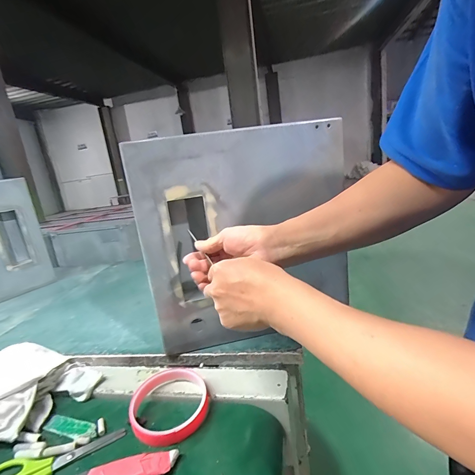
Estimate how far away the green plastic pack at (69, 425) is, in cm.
33.4
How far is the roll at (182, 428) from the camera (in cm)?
33.4
